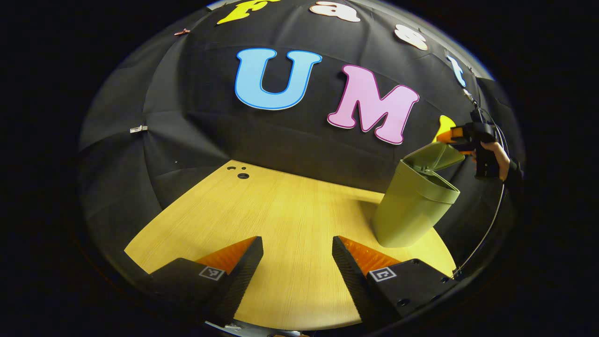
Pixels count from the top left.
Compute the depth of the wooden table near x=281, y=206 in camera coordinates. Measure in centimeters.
51.9 centimeters
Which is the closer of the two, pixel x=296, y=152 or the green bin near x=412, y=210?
the green bin near x=412, y=210
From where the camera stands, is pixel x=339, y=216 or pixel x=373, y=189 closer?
pixel x=339, y=216
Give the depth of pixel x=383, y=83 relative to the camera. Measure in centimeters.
41.9 centimeters
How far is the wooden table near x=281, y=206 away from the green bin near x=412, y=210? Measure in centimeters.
42.8 centimeters
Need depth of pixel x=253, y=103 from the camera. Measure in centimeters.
51.8 centimeters
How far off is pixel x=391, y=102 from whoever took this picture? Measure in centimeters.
45.5 centimeters
